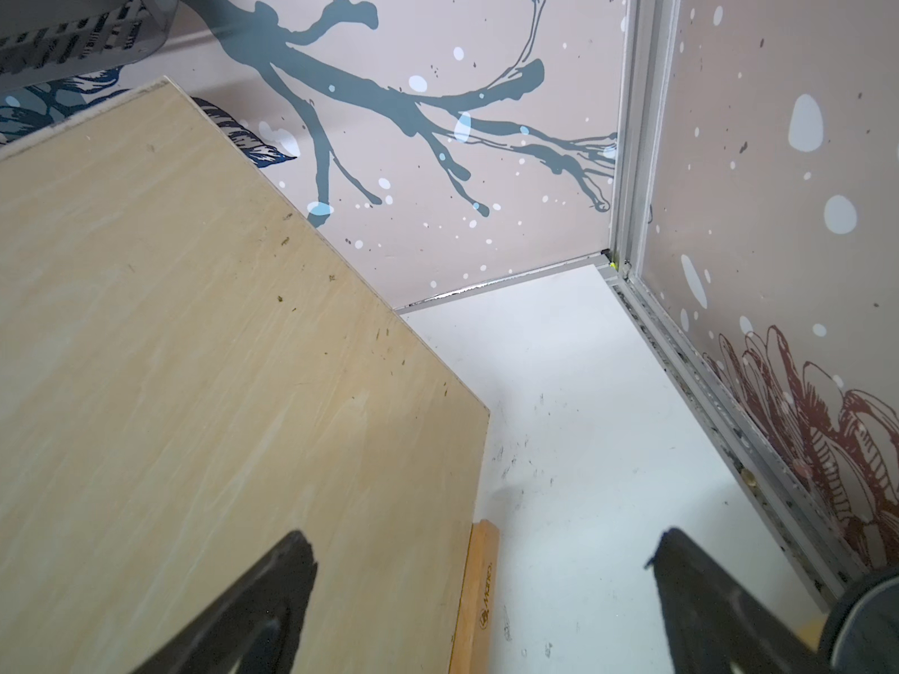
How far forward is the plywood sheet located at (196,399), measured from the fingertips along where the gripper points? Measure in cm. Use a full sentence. Projected onto the approach axis, the distance from the fingertips to the plywood sheet located at (196,399) comes to 6.8 cm.
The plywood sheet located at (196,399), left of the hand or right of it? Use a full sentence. For alignment with the plywood sheet located at (196,399), the direction of travel is left.
